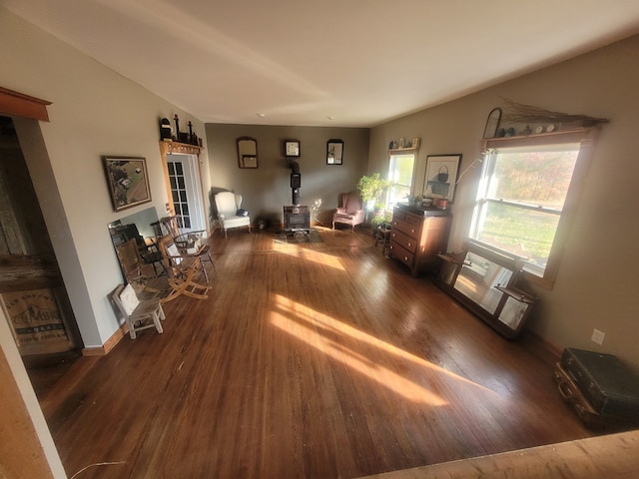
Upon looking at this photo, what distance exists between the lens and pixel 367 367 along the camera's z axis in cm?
210

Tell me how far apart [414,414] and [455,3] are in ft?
8.27

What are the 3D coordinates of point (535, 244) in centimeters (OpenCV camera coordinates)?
(213, 5, 248)

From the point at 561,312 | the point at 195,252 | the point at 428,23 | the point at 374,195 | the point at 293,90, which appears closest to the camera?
the point at 428,23

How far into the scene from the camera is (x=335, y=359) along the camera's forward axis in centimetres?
218

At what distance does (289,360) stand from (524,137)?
304cm

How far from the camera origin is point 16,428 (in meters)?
0.44

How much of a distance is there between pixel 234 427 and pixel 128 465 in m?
0.57

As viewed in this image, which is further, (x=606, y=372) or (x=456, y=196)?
(x=456, y=196)

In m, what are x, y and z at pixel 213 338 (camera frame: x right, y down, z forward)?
(-1.02, 0.96, 2.42)

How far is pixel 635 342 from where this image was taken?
5.69 feet

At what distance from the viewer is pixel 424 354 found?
2.25m

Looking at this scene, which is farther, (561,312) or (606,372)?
(561,312)

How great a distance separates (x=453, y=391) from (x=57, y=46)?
3.83m

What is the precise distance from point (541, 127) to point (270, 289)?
132 inches

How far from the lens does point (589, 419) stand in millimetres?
1623

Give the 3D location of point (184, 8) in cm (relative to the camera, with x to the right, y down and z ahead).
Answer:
(-77, -132, 144)

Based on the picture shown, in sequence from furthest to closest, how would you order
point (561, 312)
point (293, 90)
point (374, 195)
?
point (374, 195), point (293, 90), point (561, 312)

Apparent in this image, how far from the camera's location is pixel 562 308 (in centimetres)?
220

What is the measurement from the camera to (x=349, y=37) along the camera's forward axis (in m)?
1.75

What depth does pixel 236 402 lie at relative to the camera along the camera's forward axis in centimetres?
178

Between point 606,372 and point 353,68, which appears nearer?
point 606,372

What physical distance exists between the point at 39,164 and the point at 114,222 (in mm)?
763
